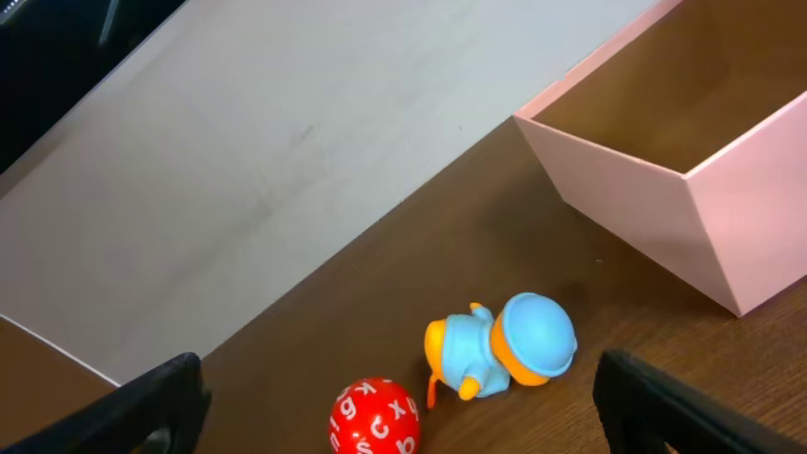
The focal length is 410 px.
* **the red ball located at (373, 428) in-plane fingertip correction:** 1.9 centimetres to the left, 15.8 centimetres down
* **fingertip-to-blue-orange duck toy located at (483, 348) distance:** 19.5 centimetres
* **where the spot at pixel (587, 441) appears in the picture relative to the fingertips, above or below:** below
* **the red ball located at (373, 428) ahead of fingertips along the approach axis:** 10.7 centimetres
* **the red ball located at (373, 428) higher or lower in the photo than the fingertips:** lower
